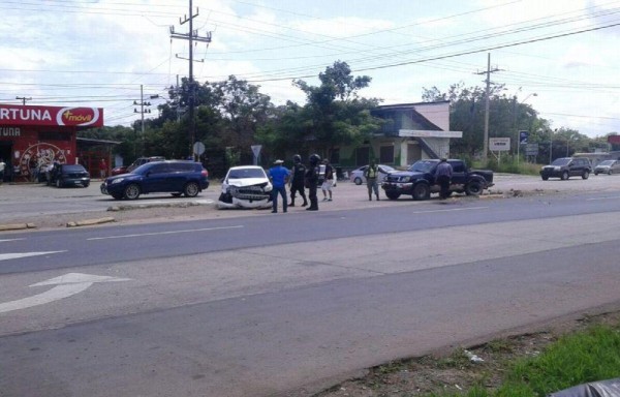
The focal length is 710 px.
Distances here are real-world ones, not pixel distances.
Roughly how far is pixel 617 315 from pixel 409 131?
4865 centimetres

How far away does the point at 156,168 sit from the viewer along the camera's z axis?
30344mm

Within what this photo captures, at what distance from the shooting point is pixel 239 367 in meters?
6.23

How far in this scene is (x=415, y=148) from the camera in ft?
195

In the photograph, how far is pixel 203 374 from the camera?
601cm

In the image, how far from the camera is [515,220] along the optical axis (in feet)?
64.1

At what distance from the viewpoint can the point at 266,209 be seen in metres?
24.3

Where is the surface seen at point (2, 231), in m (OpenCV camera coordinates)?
(-7.80, 0.83, 18.06)

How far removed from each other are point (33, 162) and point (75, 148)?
12.1 ft

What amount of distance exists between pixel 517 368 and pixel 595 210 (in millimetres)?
19173

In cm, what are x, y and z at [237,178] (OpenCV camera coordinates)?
(-256, -71, 2503)

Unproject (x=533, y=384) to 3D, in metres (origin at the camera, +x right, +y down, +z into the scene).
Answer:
(1.70, 1.41, 5.43)

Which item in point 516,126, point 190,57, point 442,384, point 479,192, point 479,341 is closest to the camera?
point 442,384

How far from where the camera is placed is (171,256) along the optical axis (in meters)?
12.7

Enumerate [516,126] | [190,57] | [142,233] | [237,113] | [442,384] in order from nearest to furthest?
[442,384]
[142,233]
[190,57]
[237,113]
[516,126]

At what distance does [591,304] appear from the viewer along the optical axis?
8.97 m

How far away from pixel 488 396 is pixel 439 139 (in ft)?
186

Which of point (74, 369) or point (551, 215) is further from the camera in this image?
point (551, 215)

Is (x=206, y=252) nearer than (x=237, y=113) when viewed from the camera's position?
Yes

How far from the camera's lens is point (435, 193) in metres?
30.4

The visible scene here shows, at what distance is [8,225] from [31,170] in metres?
34.4

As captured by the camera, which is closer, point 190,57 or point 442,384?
point 442,384

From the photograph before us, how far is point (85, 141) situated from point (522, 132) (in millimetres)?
37558
